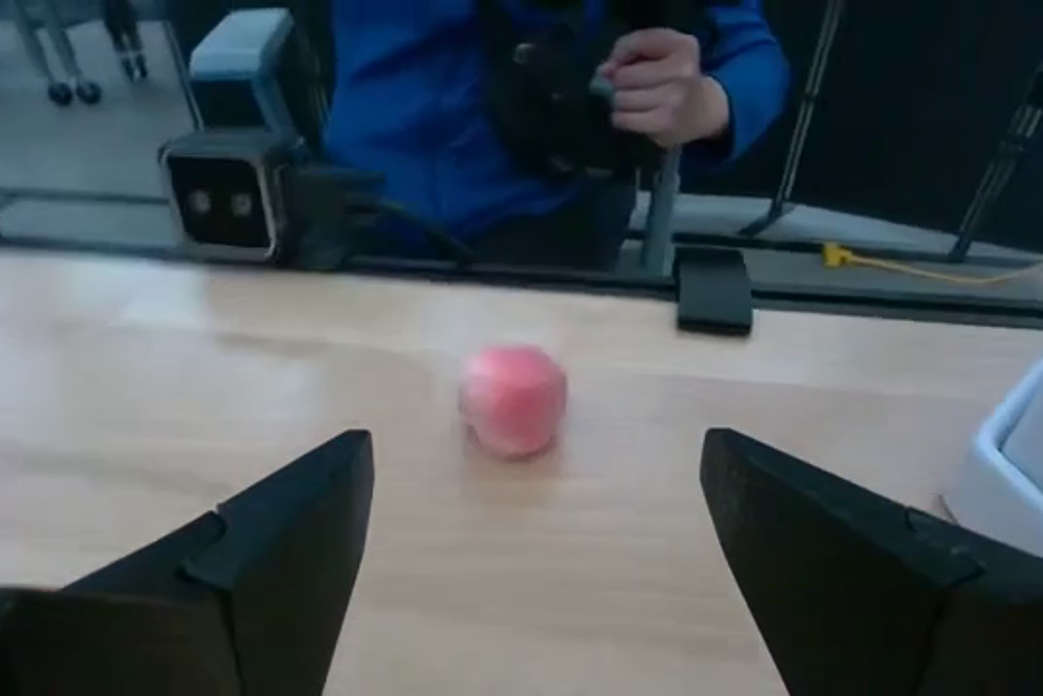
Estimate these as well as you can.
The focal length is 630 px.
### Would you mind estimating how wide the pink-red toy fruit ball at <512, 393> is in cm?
2.8 cm wide.

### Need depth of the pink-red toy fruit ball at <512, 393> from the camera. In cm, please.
Close to 16.3 cm.

